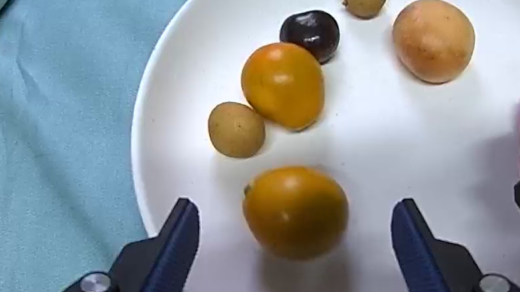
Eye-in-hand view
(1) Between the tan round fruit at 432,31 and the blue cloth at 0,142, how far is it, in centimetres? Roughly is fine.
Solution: Estimated: 26 centimetres.
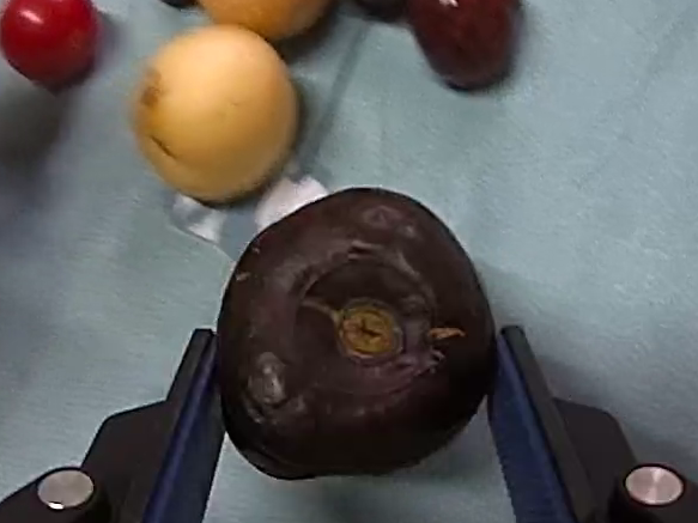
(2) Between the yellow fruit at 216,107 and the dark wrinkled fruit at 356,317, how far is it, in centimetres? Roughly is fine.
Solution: Estimated: 6 centimetres.
